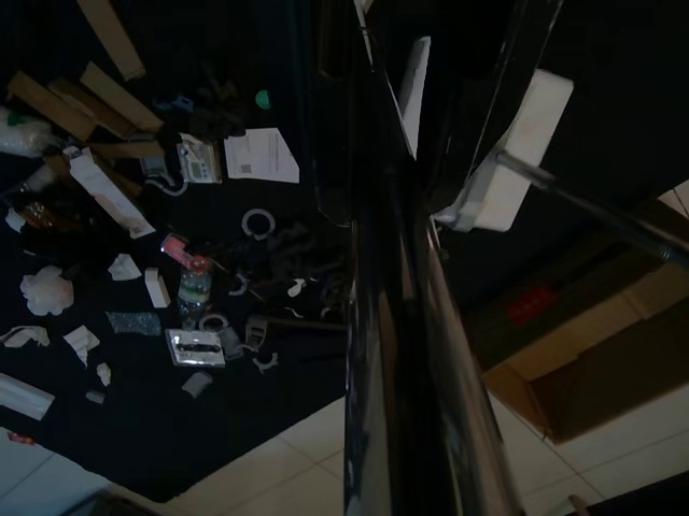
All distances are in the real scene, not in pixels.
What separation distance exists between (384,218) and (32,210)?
842 mm

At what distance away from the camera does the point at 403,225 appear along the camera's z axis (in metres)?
0.076

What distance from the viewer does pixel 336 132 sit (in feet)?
0.255

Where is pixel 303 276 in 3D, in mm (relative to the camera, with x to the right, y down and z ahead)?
(-79, 36, 847)

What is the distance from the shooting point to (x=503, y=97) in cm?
6.9

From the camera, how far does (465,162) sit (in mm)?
83

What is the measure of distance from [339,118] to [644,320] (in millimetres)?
1084

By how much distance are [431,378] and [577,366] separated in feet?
3.479

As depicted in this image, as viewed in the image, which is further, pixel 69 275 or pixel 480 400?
pixel 69 275

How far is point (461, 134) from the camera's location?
0.251 ft

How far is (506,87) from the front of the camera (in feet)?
0.222

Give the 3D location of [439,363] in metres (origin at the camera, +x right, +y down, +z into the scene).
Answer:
(0.016, 0.017, 0.072)

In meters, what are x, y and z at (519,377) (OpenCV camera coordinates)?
(0.404, 0.277, 1.008)

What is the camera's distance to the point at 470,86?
6.7cm

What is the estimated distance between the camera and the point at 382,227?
0.256 feet

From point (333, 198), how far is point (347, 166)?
1.0cm

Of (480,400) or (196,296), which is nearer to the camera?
(480,400)

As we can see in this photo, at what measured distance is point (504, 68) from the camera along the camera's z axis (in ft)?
0.210

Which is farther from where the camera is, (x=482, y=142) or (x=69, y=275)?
(x=69, y=275)

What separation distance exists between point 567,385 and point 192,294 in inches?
32.63
